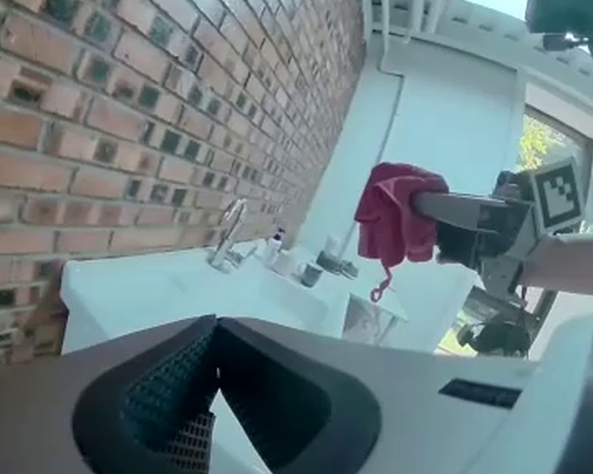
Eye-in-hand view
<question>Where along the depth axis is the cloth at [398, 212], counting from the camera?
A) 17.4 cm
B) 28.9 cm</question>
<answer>B)</answer>
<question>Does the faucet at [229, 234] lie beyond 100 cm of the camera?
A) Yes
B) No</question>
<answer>B)</answer>
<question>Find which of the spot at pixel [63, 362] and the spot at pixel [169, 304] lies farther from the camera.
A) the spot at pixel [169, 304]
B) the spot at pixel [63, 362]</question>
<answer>A)</answer>
